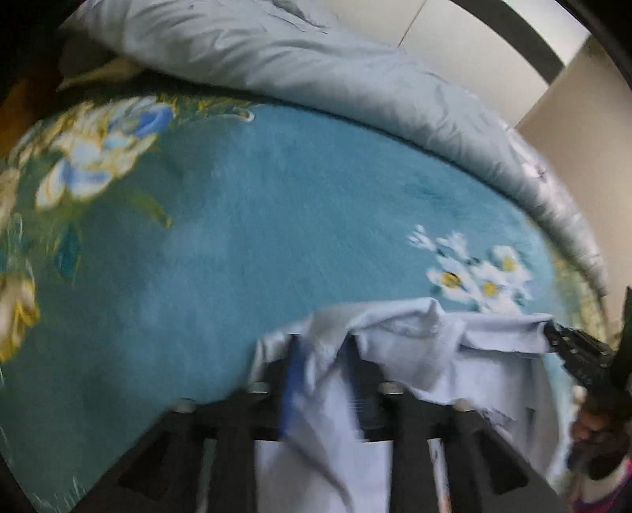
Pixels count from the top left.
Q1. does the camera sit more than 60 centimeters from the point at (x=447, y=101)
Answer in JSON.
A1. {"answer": false}

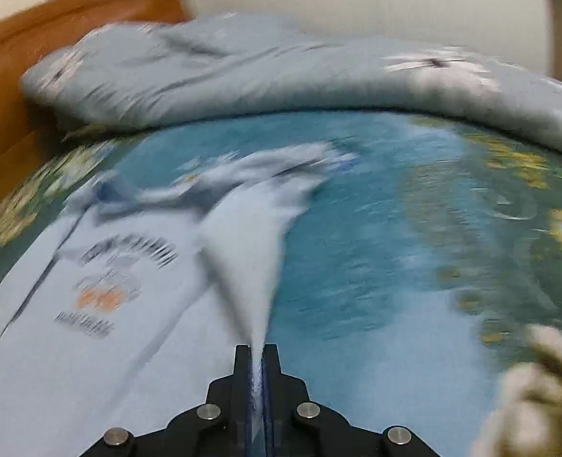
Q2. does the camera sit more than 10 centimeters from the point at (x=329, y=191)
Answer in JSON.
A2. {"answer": true}

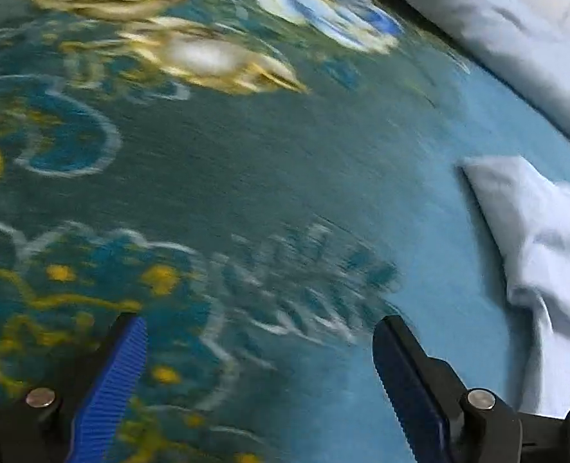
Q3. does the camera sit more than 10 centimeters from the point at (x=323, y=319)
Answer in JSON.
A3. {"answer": true}

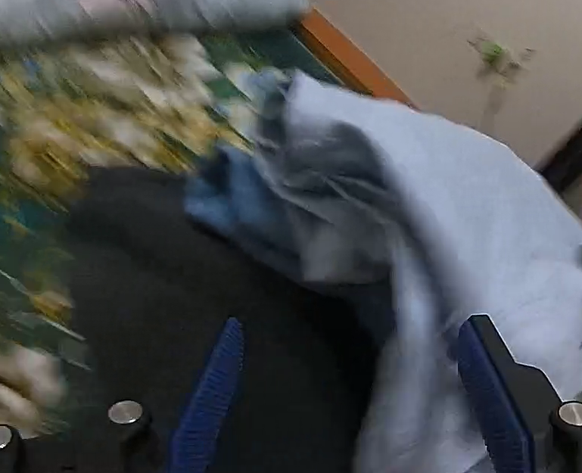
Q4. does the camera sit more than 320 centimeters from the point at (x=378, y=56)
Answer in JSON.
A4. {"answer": false}

